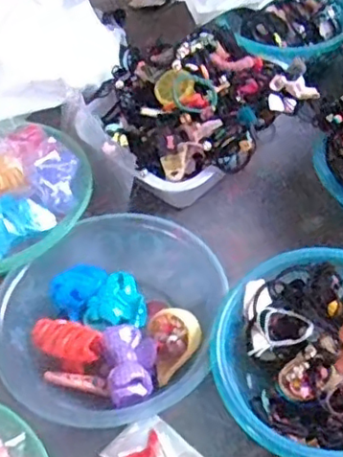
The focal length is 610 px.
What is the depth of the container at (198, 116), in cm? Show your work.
Endpoints: (295, 60), (182, 208)
Physical size ~ 25.1 cm
Apparent size = sqrt((295 - 182)**2 + (208 - 60)**2) = 186 px
Distance = focal length * physical size / apparent size = 610 * 25.1 / 186 = 82.3 cm
